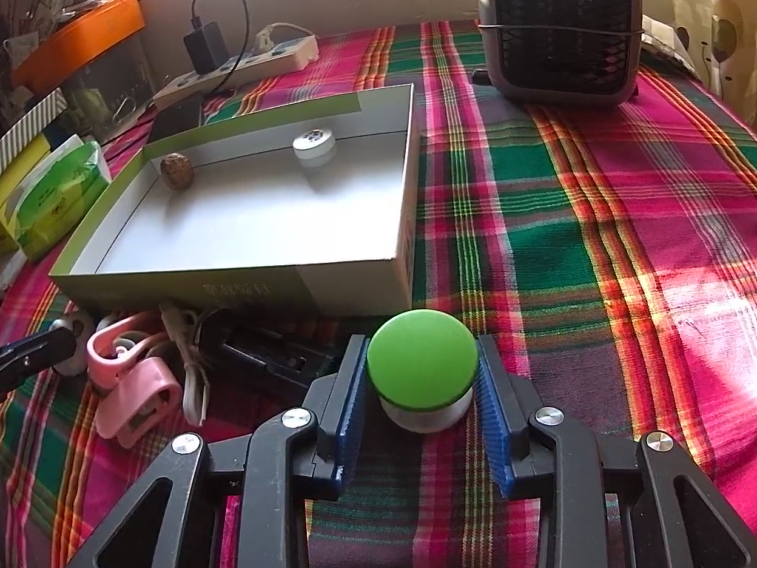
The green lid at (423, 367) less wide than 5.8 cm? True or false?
True.
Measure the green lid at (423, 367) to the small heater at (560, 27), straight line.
About 22 cm.
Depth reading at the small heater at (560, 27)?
About 20 cm.
